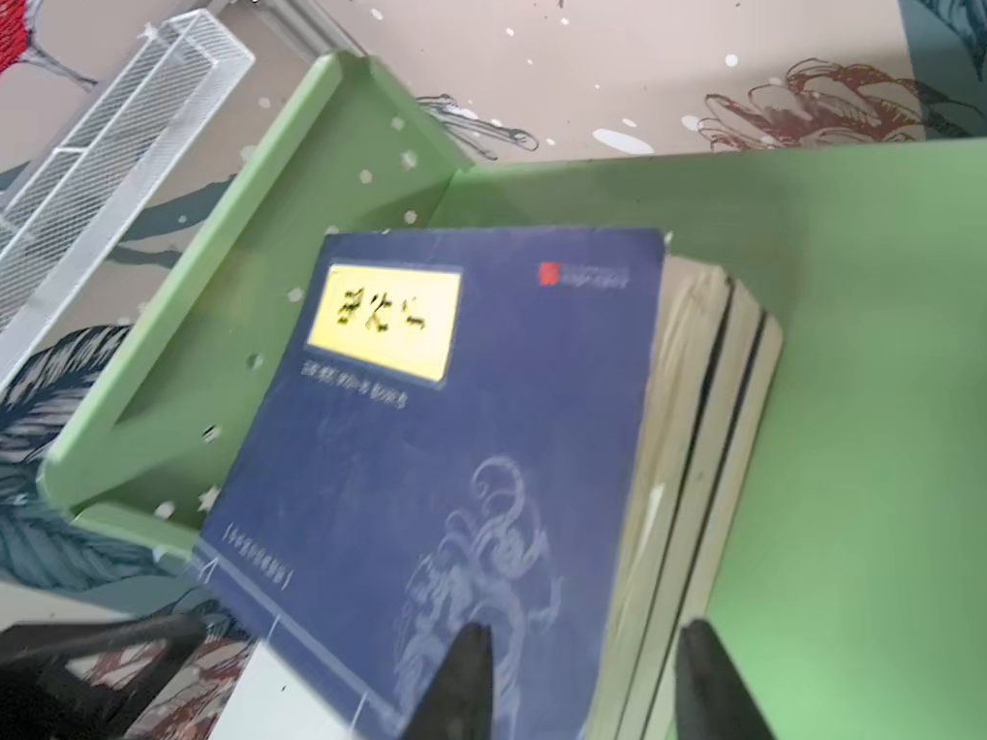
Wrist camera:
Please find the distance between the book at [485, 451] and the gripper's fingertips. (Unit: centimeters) 8.1 centimetres
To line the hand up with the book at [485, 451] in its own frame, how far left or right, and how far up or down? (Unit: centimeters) left: 2.3 centimetres, then down: 2.7 centimetres
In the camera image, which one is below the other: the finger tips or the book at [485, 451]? the finger tips
